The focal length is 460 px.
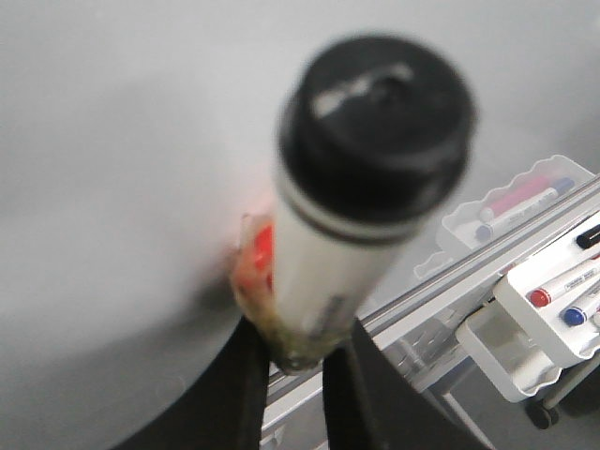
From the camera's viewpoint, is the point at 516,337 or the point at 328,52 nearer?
the point at 328,52

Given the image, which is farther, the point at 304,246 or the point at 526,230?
the point at 526,230

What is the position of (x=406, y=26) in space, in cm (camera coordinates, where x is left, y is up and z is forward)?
(-2.2, 3.8, 9.7)

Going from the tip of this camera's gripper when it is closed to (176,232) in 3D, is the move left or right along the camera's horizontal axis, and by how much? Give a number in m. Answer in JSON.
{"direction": "left", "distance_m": 0.025}

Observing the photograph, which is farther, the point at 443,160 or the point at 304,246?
the point at 443,160

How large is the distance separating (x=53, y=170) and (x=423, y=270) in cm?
18.2

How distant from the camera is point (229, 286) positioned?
12.5cm

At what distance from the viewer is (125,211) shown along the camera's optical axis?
0.084 m

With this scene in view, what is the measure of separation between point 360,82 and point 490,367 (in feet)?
1.487

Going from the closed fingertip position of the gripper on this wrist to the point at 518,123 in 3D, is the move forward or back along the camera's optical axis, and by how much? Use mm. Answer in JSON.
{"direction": "forward", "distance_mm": 56}

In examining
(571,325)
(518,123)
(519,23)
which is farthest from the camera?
(571,325)

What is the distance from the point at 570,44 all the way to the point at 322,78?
0.119 m

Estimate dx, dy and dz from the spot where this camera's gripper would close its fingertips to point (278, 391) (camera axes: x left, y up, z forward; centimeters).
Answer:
(1.0, -5.7, 11.0)

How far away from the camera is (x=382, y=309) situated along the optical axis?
214mm

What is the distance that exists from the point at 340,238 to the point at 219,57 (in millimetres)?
35

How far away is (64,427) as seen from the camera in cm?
12.7

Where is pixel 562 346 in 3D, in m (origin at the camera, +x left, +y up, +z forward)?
(-0.212, -0.113, 0.377)

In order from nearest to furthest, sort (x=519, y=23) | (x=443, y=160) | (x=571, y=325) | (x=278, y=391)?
(x=443, y=160) < (x=519, y=23) < (x=278, y=391) < (x=571, y=325)

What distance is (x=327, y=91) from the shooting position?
0.264 feet

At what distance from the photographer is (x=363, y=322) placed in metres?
0.207

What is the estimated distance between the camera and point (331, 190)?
0.074m

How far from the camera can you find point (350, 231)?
73 mm

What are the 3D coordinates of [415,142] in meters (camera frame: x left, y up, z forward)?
(-0.020, 0.011, 0.082)

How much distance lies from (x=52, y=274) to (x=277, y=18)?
6.0cm

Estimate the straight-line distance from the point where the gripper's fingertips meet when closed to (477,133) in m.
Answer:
0.088

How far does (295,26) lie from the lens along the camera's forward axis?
3.12 inches
